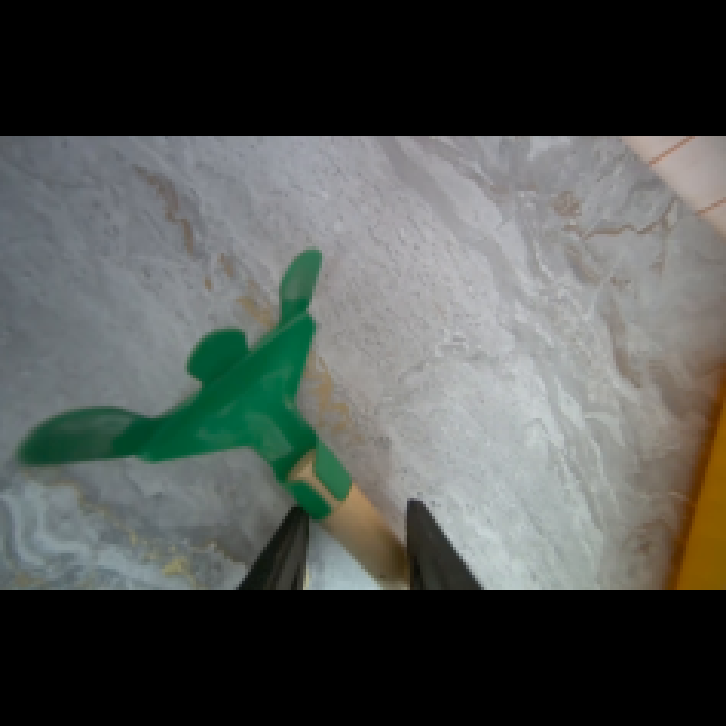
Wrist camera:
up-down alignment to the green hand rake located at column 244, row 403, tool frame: Up by 0.036 m
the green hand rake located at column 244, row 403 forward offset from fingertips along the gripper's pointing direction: 0.013 m
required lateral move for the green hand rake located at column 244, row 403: Left
